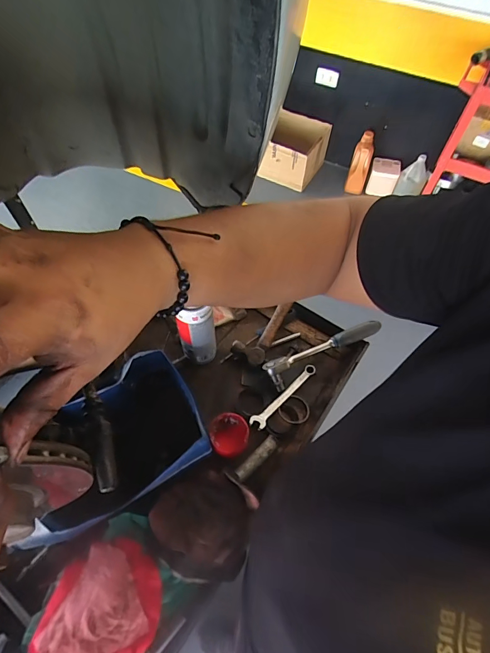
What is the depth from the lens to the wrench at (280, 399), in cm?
70.0
